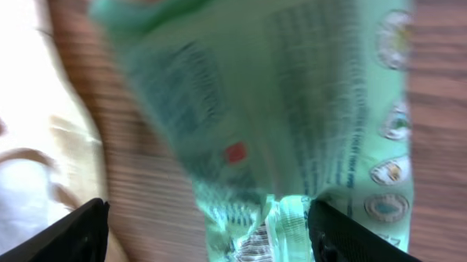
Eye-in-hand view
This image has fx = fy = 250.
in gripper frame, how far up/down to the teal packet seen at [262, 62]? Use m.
In the gripper's frame, the vertical correction needed to align with the teal packet seen at [262, 62] is 0.053 metres up.

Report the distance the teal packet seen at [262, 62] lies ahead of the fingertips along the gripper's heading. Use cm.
Measured along the approach axis, the fingertips are short of the teal packet seen at [262, 62] by 1.8 centimetres.

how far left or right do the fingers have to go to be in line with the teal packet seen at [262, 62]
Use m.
I need to move sideways to line up with the teal packet seen at [262, 62], and the move is 0.017 metres right.

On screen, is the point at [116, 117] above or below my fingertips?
The point at [116, 117] appears above the fingertips in the camera image.

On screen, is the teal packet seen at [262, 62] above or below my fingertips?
The teal packet seen at [262, 62] appears above the fingertips in the picture.

